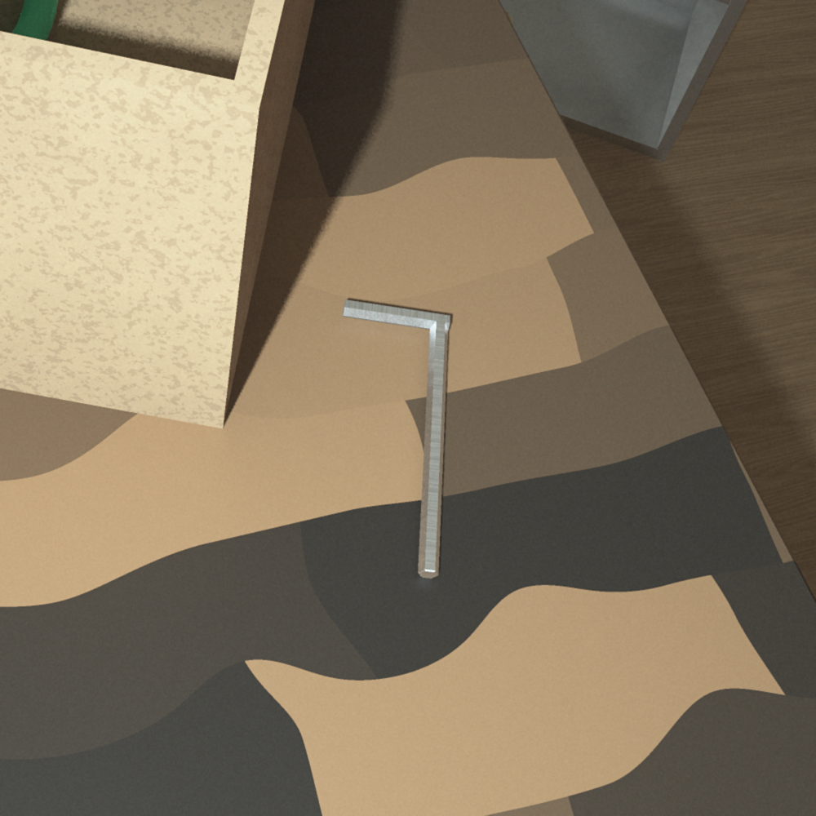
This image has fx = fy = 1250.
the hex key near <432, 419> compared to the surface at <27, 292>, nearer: surface at <27, 292>
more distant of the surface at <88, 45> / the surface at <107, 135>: surface at <88, 45>
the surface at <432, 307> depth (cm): 37
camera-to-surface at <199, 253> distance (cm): 28
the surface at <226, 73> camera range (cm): 40
